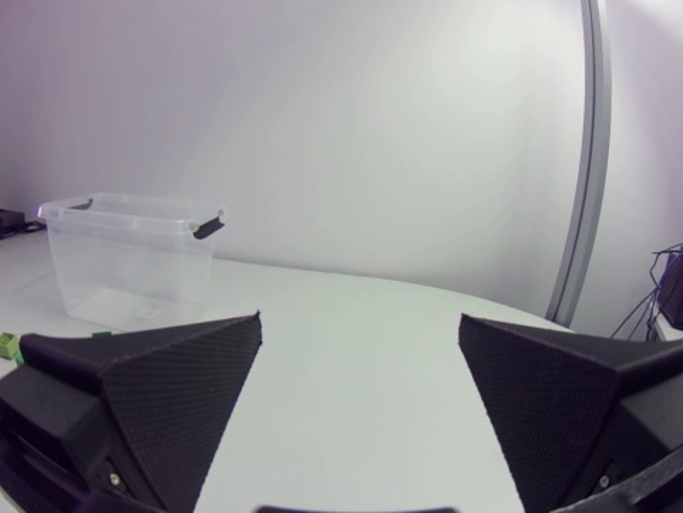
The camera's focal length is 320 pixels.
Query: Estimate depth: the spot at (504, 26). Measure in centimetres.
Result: 64.1
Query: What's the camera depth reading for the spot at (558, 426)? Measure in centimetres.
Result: 4.8
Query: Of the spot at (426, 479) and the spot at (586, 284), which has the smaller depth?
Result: spot at (426, 479)
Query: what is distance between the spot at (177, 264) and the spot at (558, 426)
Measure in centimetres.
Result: 40.4
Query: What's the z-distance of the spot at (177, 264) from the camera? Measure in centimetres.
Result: 36.7
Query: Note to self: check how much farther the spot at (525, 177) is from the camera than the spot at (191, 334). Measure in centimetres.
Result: 69.8
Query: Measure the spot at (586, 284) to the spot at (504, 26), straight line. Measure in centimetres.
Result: 84.0
